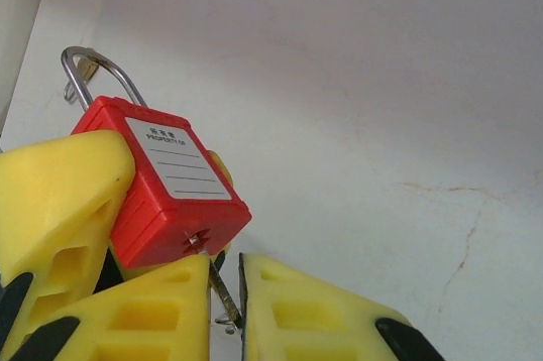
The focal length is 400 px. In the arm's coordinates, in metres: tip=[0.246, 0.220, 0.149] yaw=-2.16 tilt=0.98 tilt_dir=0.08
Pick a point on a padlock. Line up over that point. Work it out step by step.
Padlock: pixel (170, 184)
Where the gripper would land: (420, 252)
Gap right in the picture ≈ -0.011 m
Gap up in the picture ≈ 0.022 m
Picture right, in the arm's axes = (cos(yaw), sin(yaw)) = (cos(-2.16), sin(-2.16)) = (-0.556, -0.831)
Picture up, in the arm's axes = (-sin(yaw), cos(yaw)) = (0.831, -0.556)
Move = gap right * picture right + gap up * picture up = -0.011 * (-0.556, -0.831) + 0.022 * (0.831, -0.556) = (0.024, -0.003) m
New position = tip + move = (0.246, 0.220) + (0.024, -0.003) = (0.270, 0.217) m
Distance to move = sqrt(0.024^2 + (-0.003)^2) = 0.024 m
Lined up to begin with (within 0.02 m)? 0.024 >= 0.02, so no
